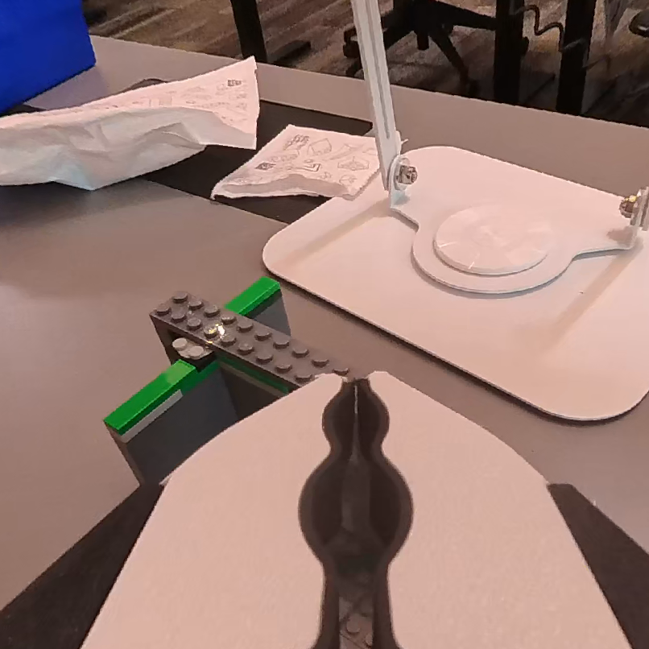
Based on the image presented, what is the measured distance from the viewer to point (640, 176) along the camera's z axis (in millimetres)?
404

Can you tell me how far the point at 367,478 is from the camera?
7.73 inches

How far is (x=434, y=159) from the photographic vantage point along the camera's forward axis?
17.60 inches

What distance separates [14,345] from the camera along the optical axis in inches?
14.16

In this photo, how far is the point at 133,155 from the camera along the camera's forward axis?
464mm

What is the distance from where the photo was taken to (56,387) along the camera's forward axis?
0.33m

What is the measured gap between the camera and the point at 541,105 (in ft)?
6.94

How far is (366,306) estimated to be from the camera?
1.104ft

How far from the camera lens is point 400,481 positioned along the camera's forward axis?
0.09 m
